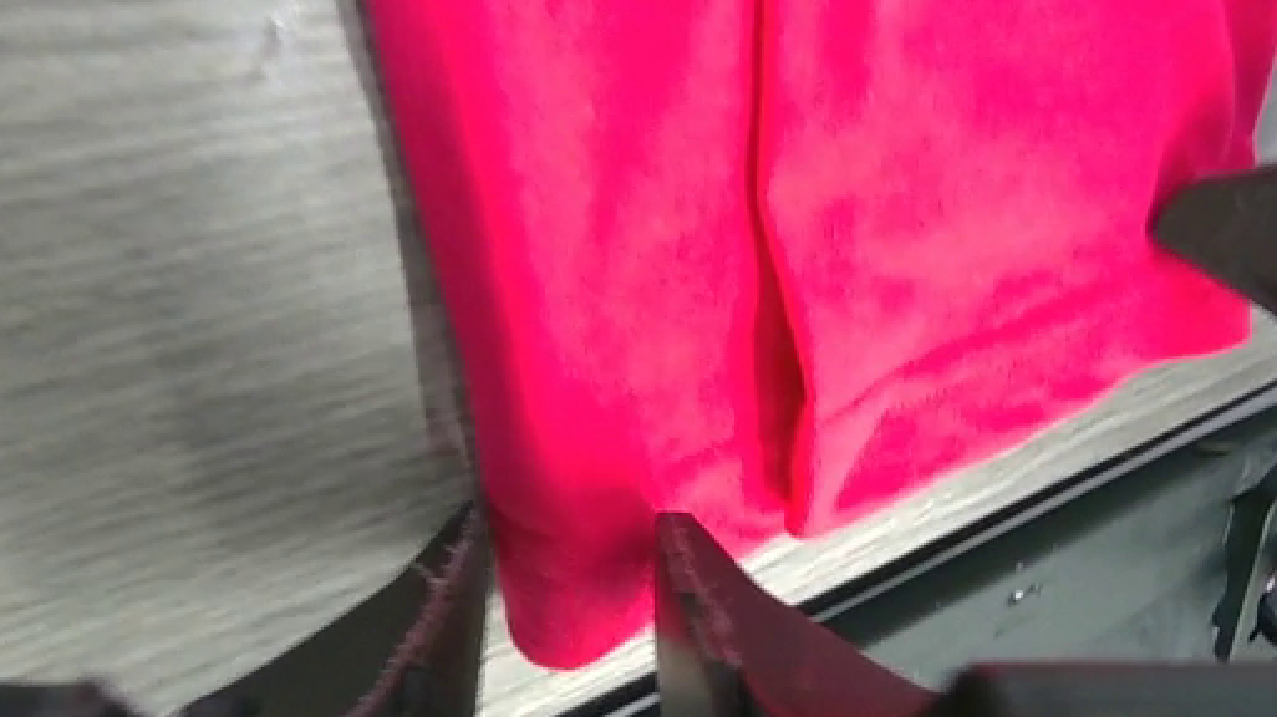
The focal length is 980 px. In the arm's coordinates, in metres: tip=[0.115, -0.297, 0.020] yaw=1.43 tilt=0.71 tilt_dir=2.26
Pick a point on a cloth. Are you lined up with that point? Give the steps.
Cloth: at (797, 115)
Spot straight below the gripper: (575, 533)
Offset right in the image ~ 0.038 m
Offset up in the image ~ 0.060 m
Image right, in the arm's axes = (cos(yaw), sin(yaw)) = (cos(1.43), sin(1.43)) = (0.140, 0.990)
Image up, in the arm's axes = (-sin(yaw), cos(yaw)) = (-0.990, 0.140)
Move = offset right * image right + offset up * image up = 0.038 * (0.140, 0.990) + 0.060 * (-0.990, 0.140) = (-0.054, 0.046) m
Target = tip + move = (0.115, -0.297) + (-0.054, 0.046) = (0.061, -0.251) m
Length of the move = sqrt((-0.054)**2 + 0.046**2) = 0.071 m
Lined up (within 0.02 m)? 0.071 >= 0.02, so no
